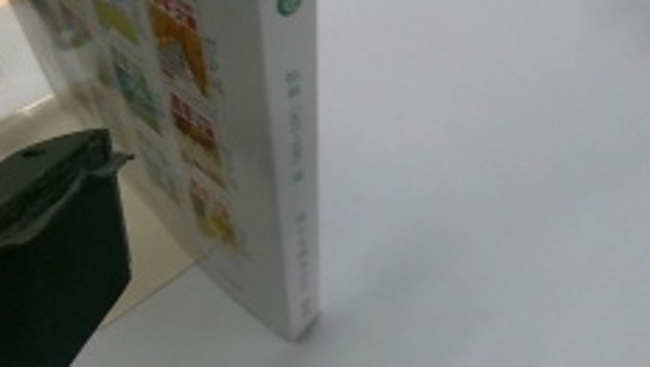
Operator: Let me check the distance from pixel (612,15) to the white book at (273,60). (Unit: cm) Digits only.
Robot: 28.3
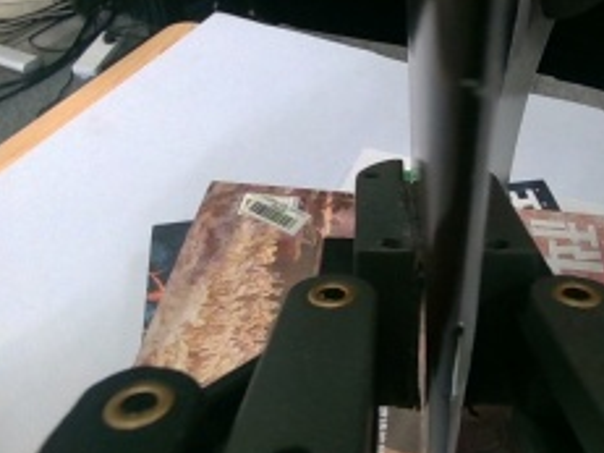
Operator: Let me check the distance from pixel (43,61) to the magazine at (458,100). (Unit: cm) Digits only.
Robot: 197.2
